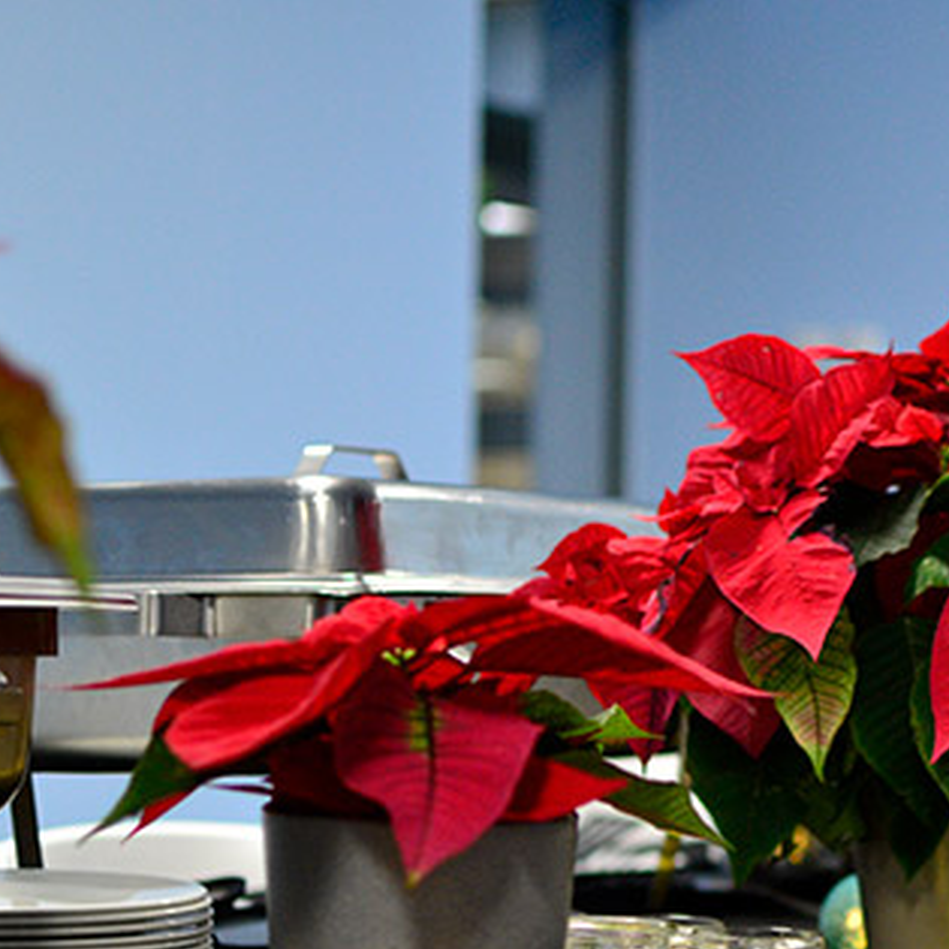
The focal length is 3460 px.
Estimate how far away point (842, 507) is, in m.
1.717
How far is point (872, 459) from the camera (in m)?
1.709
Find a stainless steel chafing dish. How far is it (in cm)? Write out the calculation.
Position in the image: (257, 570)
Edge pixels: (46, 661), (637, 510)
Size in pixels = sqrt((637 - 46)**2 + (661 - 510)**2) = 610 px
True size ~ 42.9 cm
Distance from the camera = focal length * true size / size in pixels = 3460 * 42.9 / 610 = 243.3 cm
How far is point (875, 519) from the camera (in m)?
1.699
